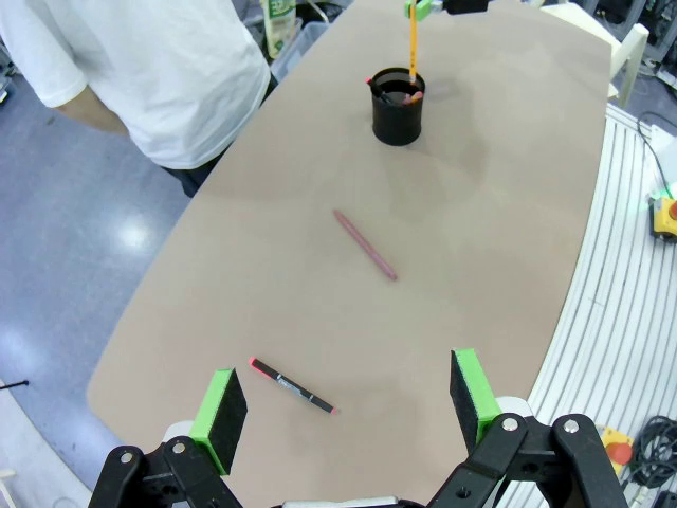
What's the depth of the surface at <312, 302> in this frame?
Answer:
54.3 centimeters
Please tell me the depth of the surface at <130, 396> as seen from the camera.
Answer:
52.5 centimeters
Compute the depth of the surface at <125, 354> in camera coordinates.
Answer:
54.9 centimeters
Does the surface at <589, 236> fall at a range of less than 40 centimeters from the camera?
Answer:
no
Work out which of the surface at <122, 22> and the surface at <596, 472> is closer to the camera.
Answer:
the surface at <596, 472>
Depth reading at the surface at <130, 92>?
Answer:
59.2 centimeters
